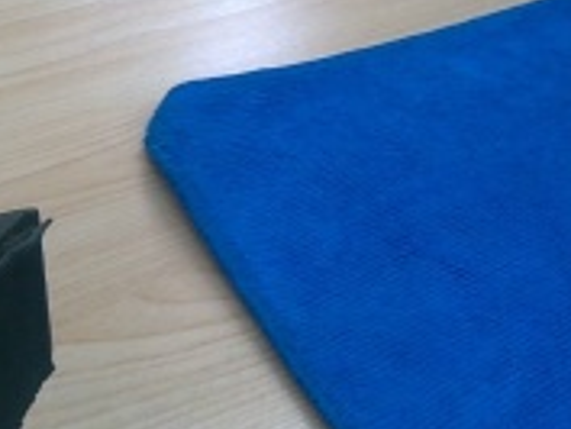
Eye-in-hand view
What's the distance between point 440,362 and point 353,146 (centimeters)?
About 8.8 cm.
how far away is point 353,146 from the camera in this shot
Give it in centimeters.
About 25.5 cm.
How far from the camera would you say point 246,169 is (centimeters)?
About 23.4 cm.
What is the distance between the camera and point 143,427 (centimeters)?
About 17.6 cm.
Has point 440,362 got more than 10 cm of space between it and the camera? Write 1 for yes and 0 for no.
1
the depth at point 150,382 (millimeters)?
About 184 mm.
